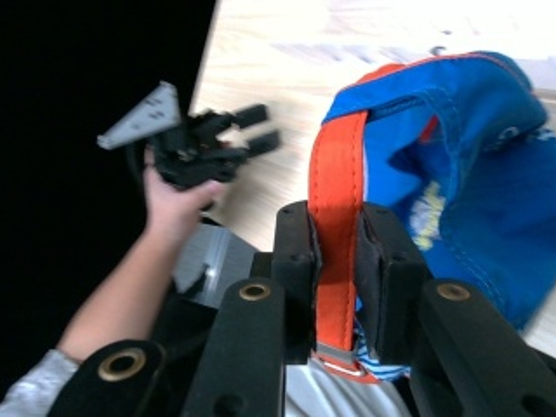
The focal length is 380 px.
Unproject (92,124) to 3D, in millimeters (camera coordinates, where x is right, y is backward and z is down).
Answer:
(-528, -1106, -242)

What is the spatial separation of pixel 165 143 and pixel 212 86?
0.235 m

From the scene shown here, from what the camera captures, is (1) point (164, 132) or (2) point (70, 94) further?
(2) point (70, 94)

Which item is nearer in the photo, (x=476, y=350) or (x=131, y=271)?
(x=476, y=350)

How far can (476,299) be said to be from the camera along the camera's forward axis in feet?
0.218

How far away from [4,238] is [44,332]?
327 mm

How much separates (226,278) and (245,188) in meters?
1.299

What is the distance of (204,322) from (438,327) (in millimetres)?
534

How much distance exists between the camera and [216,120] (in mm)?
430

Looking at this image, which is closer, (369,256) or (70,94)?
(369,256)

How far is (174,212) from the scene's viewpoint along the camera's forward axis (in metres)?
0.422

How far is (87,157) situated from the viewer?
1123 millimetres

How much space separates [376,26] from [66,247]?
1.117m

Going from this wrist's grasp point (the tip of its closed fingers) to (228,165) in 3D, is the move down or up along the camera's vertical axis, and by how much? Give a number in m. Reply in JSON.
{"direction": "up", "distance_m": 0.053}

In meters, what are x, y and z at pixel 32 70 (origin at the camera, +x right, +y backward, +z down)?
(-0.621, -0.985, -0.350)

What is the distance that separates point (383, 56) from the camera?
0.355 meters

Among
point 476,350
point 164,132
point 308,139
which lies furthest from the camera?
point 308,139

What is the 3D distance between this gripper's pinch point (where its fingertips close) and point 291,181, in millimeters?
325

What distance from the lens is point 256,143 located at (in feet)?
1.325

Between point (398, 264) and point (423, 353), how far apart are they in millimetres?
18

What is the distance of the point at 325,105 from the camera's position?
40.6 cm

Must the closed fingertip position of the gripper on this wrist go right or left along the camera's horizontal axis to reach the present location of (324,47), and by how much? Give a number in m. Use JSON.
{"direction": "right", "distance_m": 0.036}

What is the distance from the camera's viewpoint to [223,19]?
1.877 ft

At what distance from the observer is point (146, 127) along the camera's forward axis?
36.8 cm

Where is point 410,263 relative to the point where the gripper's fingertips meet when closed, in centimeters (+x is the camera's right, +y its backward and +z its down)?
(1.1, 3.8, 0.2)

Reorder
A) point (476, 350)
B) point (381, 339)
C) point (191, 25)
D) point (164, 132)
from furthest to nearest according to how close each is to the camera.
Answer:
point (191, 25) → point (164, 132) → point (381, 339) → point (476, 350)

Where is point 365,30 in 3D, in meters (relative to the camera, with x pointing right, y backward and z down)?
(0.088, -0.372, -0.178)
